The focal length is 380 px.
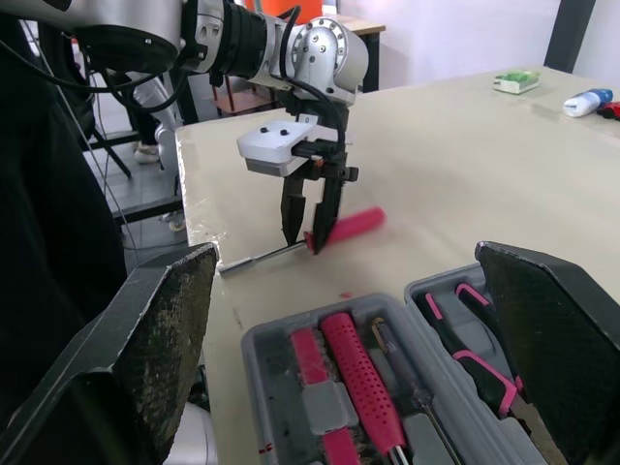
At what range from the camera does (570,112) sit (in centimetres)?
59.0

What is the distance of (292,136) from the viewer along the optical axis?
0.290 meters

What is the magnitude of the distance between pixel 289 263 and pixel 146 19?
21.9 centimetres

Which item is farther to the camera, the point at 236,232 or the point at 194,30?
the point at 236,232

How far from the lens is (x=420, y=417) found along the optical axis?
8.64 inches

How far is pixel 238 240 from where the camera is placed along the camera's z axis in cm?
39.4

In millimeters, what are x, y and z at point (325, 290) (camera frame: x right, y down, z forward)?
(13, 46, 325)

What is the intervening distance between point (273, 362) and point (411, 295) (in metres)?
0.114

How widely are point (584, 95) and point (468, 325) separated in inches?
20.25

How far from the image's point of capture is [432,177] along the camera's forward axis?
1.495ft

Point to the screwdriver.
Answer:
(355, 223)

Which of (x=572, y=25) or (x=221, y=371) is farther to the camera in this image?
(x=572, y=25)

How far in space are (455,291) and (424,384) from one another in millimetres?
85

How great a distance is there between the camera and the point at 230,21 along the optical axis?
0.953 ft

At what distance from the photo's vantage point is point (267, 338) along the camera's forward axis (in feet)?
0.910

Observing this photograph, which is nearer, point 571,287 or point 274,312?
point 571,287

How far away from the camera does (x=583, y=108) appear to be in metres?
0.565

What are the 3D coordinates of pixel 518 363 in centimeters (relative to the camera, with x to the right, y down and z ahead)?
(4.6, 2.8, 8.2)
